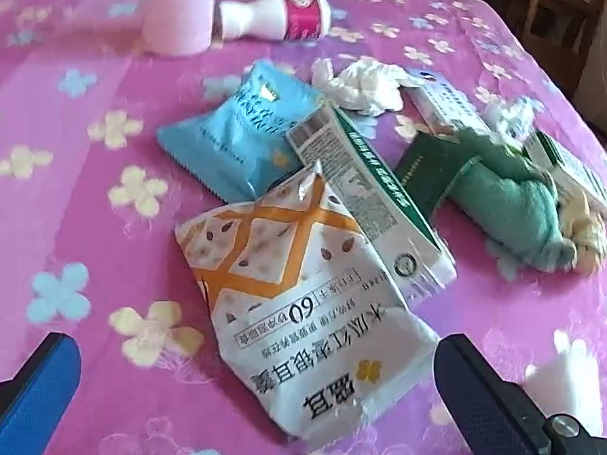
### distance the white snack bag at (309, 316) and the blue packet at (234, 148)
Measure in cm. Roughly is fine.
about 11 cm

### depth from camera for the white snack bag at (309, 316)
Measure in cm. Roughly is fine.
about 18 cm

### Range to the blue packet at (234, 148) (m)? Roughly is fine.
about 0.25 m

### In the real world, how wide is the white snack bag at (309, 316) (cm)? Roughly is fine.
about 8 cm

